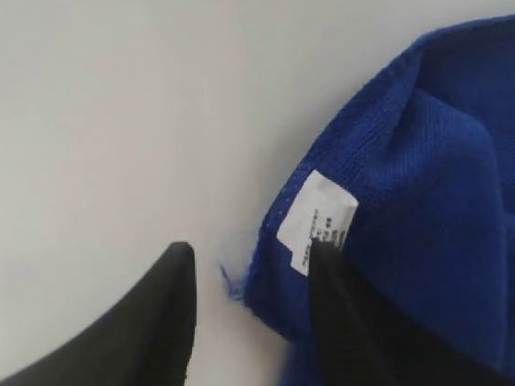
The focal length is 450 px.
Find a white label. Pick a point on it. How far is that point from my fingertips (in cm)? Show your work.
Where the fingertips would meet: at (251, 274), depth ≈ 12.0 cm
White label: at (323, 220), depth ≈ 14.7 cm
Forward = object depth − fingertip depth = 14.7 − 12.0 = 2.7 cm
Right of the fingertips ≈ 2.4 cm
Down from the fingertips ≈ -1.0 cm
Distance = √(forward² + right² + down²) = √(2.7² + 2.4² + (-1.0)²) = 3.7 cm
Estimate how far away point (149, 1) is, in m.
0.16
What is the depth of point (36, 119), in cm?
14.6
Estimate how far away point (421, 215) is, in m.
0.16
